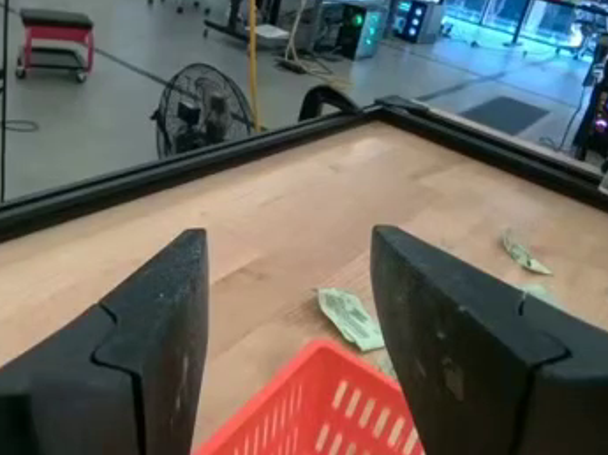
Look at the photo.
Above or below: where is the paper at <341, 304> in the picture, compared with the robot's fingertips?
Below

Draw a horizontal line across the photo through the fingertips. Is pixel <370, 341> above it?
No

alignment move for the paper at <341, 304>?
Right 6.2 centimetres, then down 17.8 centimetres

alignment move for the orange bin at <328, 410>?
Right 3.3 centimetres, then down 14.8 centimetres

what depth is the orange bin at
Roughly 26.1 centimetres

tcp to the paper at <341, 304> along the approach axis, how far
Roughly 23.1 centimetres

